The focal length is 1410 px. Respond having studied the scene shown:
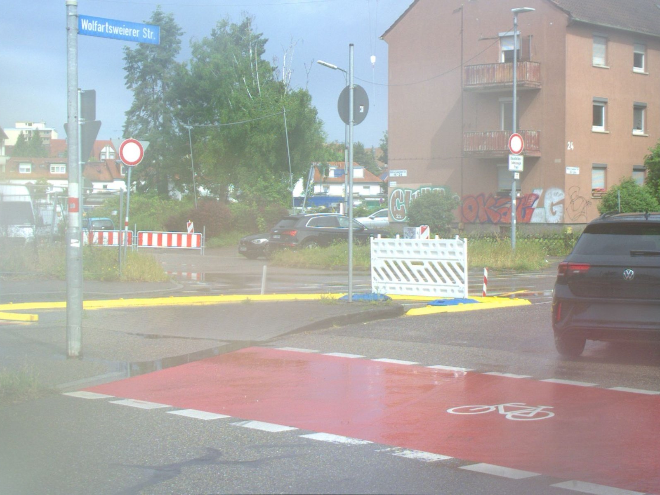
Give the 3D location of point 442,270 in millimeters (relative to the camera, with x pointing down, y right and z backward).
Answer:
(375, 1852, -23307)

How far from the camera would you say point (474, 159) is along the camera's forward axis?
61.6 m

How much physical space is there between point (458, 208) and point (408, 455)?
4794cm

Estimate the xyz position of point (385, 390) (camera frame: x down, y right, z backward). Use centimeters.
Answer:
(126, 49, -1249)

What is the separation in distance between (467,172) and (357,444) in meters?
53.0

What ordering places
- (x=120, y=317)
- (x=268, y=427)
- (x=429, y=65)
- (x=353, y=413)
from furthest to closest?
(x=429, y=65), (x=120, y=317), (x=353, y=413), (x=268, y=427)

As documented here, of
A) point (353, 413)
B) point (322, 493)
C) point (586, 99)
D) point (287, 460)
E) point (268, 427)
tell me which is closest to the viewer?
point (322, 493)

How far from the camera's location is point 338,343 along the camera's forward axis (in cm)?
1627

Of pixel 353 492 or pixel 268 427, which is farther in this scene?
pixel 268 427

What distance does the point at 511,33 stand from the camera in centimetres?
6023

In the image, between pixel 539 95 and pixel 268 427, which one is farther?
pixel 539 95

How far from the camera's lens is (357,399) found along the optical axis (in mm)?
11411

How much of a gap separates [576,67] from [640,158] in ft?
20.5

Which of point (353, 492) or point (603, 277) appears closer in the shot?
point (353, 492)

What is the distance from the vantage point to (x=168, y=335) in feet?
56.5

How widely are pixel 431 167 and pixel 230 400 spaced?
52.2 meters

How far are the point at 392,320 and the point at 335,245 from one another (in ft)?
79.3

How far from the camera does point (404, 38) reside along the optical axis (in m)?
64.0

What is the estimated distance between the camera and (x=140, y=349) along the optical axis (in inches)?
602

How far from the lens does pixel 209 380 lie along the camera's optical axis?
1277 centimetres

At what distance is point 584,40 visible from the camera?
5819 centimetres

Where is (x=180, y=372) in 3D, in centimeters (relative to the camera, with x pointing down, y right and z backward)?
(117, -141, -1329)

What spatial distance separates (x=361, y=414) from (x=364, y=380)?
2188 mm
